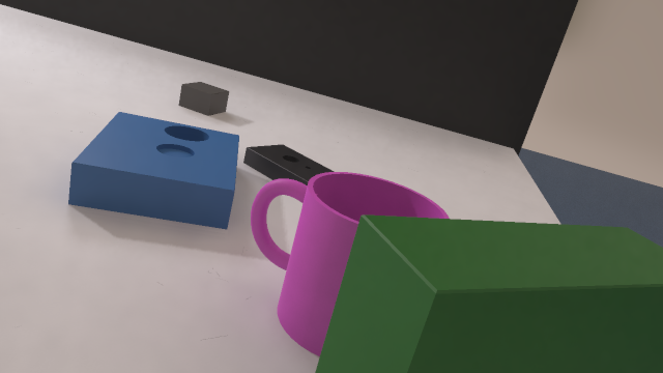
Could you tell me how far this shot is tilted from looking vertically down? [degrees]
70
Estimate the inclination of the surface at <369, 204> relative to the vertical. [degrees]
0
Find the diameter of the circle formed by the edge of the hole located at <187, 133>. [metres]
0.039
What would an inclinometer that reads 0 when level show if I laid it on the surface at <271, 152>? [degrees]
0
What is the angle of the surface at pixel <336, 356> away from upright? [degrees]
0
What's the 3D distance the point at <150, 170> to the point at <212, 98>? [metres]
0.287
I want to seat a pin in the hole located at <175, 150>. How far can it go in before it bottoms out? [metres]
0.004
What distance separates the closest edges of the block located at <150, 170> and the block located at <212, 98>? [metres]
0.156
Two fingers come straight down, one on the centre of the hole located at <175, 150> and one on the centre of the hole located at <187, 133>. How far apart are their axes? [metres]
0.050
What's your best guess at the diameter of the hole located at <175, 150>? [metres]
0.030
